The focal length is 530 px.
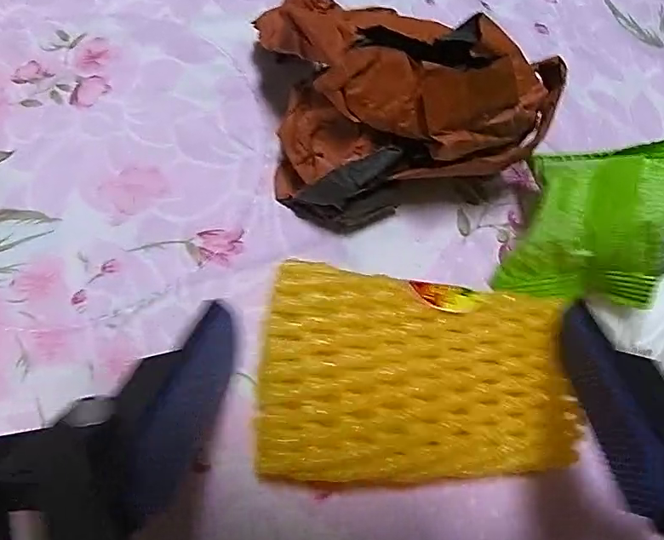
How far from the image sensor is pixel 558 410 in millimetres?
113

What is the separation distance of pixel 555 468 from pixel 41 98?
0.19 m

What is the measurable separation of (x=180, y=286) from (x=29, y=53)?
116mm

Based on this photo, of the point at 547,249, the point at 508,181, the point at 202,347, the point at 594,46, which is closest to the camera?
the point at 202,347

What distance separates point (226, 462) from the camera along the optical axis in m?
0.11

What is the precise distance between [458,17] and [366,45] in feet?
0.37

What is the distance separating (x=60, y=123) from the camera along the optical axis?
151 millimetres

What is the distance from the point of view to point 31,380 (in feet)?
0.38

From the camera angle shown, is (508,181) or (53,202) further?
(508,181)

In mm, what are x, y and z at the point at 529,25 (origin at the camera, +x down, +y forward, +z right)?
(-112, 212, 91)

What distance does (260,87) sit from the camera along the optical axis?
16.9cm

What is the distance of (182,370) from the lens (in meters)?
0.09

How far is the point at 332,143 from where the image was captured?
0.447 feet

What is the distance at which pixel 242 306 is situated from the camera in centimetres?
13.3

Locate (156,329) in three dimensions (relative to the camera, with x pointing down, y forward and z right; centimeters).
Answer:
(1.6, 12.7, -4.4)

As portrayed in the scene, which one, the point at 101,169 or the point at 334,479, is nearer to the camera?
the point at 334,479

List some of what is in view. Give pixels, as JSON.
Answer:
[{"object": "yellow foam net", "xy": [411, 377]}]

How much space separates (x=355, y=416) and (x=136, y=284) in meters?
0.07
